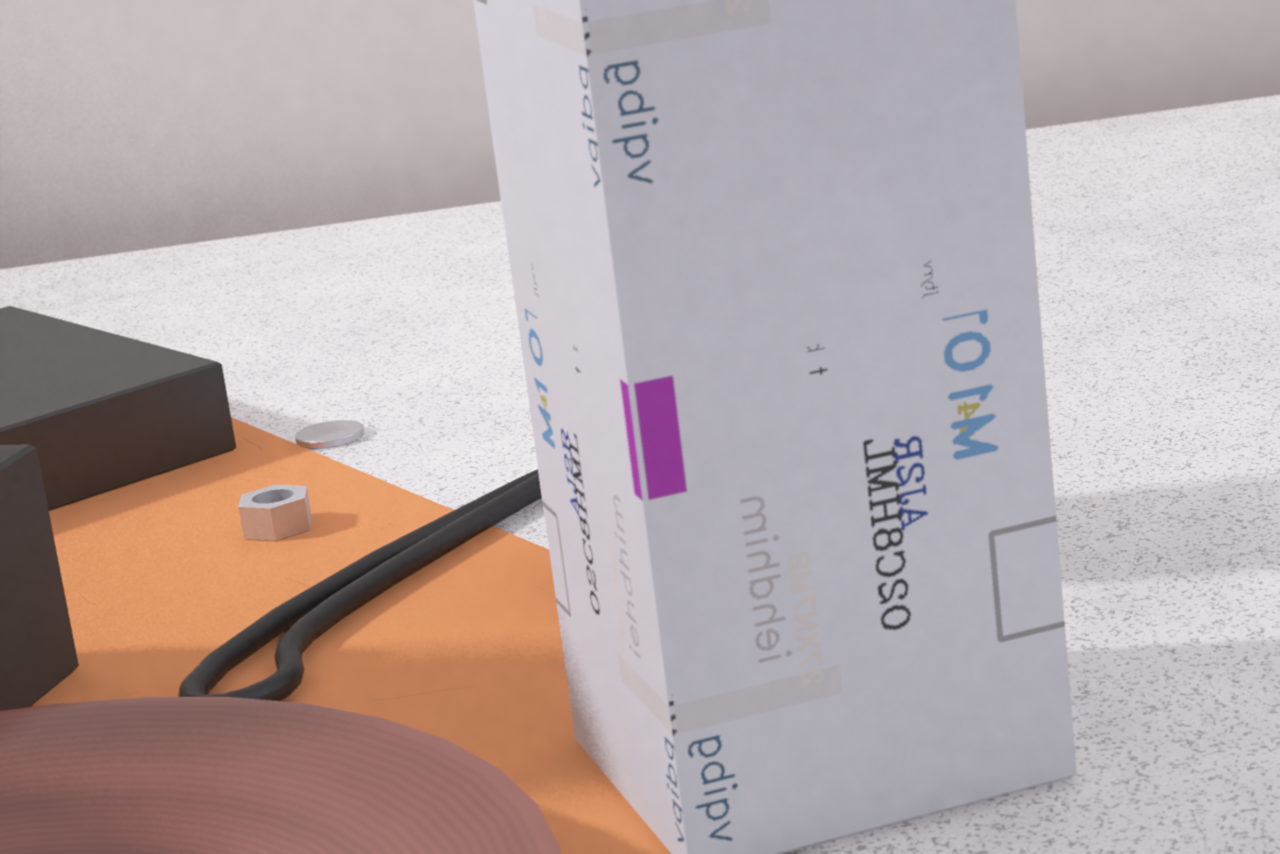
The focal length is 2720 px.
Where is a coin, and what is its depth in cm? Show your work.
Location: (329, 434)
Opposite edges: (295, 439), (363, 428)
Size in the image = sqrt((363 - 295)**2 + (439 - 428)**2) = 69 px
Physical size ~ 1.8 cm
Distance = focal length * physical size / size in the image = 2720 * 1.8 / 69 = 71.0 cm
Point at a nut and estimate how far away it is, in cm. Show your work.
Location: (275, 512)
Opposite edges: (240, 518), (309, 507)
Size in the image = sqrt((309 - 240)**2 + (518 - 507)**2) = 70 px
Physical size ~ 1.7 cm
Distance = focal length * physical size / size in the image = 2720 * 1.7 / 70 = 66.1 cm
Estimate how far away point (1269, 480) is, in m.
0.610
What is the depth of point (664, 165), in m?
0.423
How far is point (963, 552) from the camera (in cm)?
45.7
